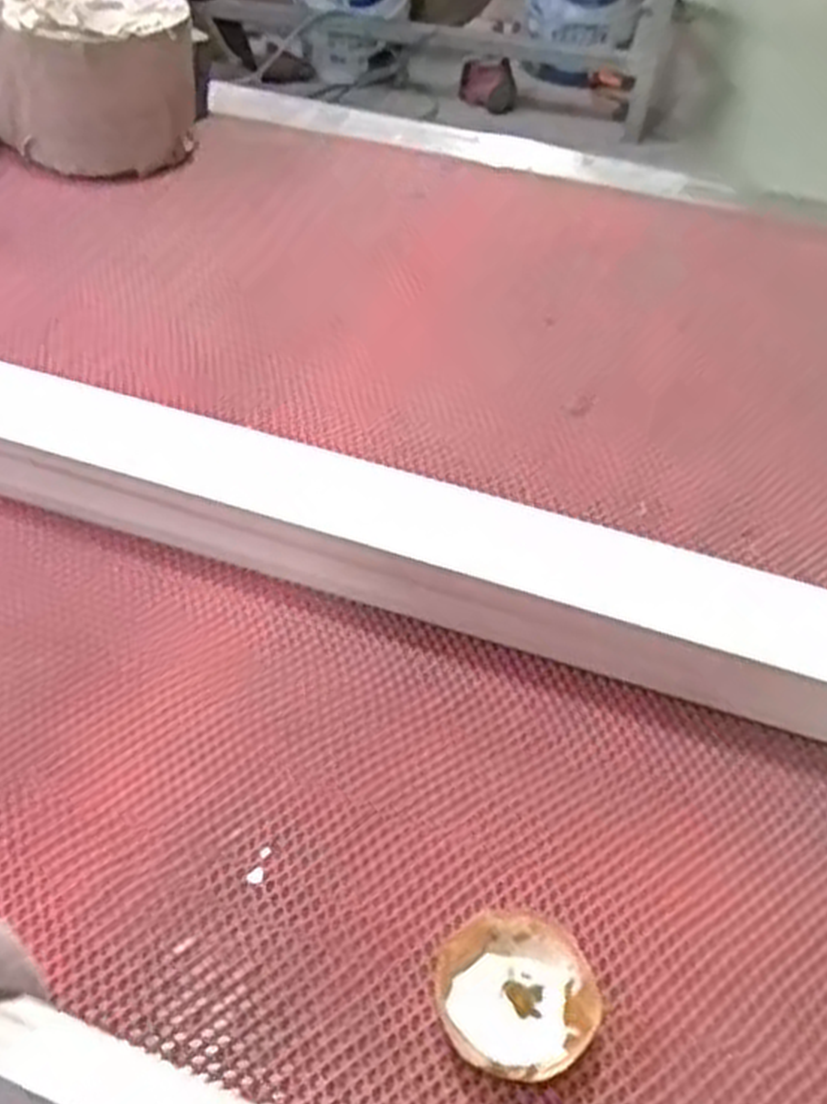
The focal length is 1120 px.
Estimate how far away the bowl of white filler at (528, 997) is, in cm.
46.7
